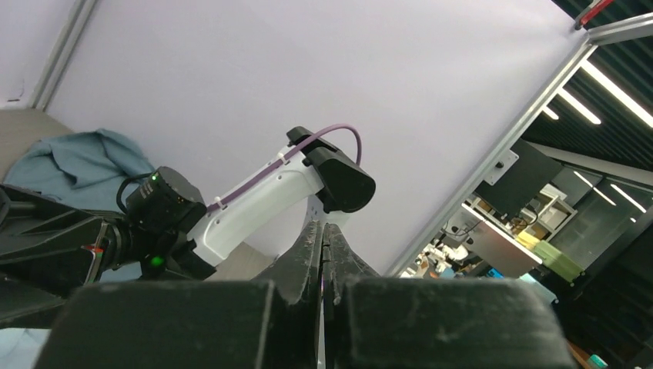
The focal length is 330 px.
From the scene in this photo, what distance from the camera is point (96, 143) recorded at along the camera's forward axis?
0.782 m

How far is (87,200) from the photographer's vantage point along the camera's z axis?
2.038ft

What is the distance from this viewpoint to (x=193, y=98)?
0.829 metres

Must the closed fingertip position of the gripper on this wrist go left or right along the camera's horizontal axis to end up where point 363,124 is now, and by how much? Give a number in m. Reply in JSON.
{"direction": "right", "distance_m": 0.095}

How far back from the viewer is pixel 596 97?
3.379 meters

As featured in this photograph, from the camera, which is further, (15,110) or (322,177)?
(15,110)

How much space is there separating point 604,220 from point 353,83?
16.411 ft

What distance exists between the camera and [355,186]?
449mm

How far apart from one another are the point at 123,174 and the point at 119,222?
52.1cm

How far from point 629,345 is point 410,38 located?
445.2 centimetres

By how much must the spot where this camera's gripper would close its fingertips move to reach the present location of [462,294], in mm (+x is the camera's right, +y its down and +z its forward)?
(16, -7, -116)

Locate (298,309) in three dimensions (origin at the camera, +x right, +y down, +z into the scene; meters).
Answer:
(-0.004, 0.018, 0.049)

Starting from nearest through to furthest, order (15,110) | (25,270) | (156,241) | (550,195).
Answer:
(25,270), (156,241), (15,110), (550,195)

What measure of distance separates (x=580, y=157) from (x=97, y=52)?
5464 millimetres

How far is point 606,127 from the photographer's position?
12.193ft

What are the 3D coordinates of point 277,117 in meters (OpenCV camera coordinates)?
(-0.122, -0.175, 0.839)

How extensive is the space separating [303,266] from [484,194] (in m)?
0.986

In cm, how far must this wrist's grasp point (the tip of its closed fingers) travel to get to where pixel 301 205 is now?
75.6

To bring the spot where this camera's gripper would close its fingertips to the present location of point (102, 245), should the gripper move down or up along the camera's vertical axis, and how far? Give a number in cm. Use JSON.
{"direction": "down", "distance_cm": 3.2}

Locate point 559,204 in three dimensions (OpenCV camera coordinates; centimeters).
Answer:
(327.5, 24.6, 462.8)

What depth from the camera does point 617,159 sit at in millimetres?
4131

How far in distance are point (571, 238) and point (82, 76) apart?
5.471 metres

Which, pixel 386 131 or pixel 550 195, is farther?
pixel 550 195

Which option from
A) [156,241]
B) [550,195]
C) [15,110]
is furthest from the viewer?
[550,195]

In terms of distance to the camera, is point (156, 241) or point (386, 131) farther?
point (386, 131)

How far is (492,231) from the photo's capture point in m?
1.093

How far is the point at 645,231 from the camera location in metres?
3.813
